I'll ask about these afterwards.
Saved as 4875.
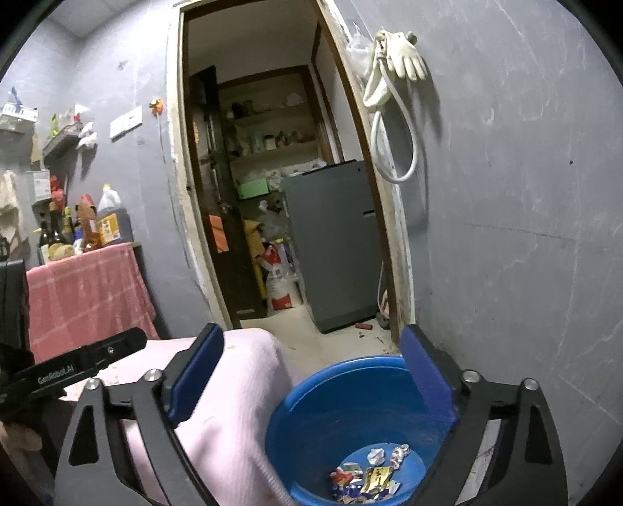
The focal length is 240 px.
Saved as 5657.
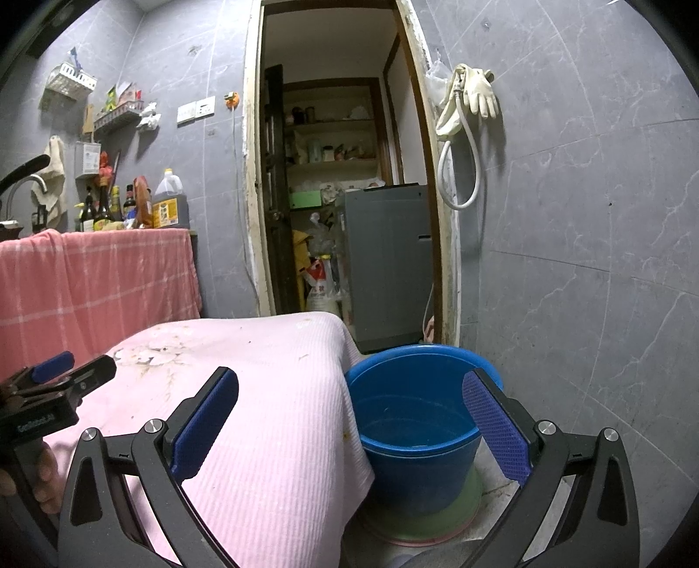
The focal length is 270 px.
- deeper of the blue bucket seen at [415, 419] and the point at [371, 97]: the point at [371, 97]
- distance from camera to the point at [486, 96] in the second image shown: 23.1 inches
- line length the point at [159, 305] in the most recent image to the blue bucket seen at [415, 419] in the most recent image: 28.3 inches
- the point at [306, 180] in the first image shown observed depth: 44.2 inches
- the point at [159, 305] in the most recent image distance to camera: 24.1 inches
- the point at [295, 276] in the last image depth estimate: 71.8 inches
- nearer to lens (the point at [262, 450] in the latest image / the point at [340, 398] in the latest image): the point at [262, 450] in the latest image
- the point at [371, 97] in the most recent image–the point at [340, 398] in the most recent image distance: 95.9 inches
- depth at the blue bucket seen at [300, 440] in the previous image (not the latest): 12.8 inches
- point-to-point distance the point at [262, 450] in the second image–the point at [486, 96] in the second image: 38.6 inches
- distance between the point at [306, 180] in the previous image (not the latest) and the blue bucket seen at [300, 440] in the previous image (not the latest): 41.6 inches
